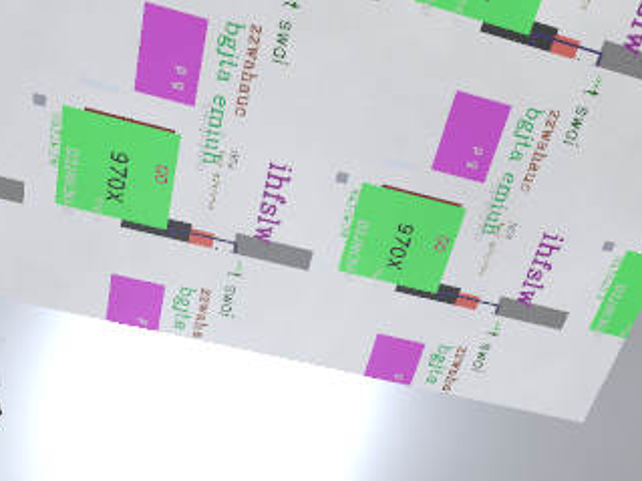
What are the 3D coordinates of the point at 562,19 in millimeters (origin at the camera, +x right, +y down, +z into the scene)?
(53, -49, 149)

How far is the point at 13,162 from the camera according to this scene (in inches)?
7.07

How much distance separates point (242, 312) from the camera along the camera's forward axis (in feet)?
0.637

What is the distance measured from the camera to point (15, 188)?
183 mm

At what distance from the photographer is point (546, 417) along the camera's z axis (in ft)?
0.745

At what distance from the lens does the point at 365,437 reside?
0.238 meters

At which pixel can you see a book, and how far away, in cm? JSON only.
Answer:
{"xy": [256, 35], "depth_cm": 15.9}

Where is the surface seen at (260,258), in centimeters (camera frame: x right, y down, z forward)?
(-1.4, 0.4, 18.6)

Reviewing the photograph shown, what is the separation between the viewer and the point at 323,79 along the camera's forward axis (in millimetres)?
162

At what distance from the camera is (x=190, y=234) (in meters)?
0.184

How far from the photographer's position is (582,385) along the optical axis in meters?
0.196
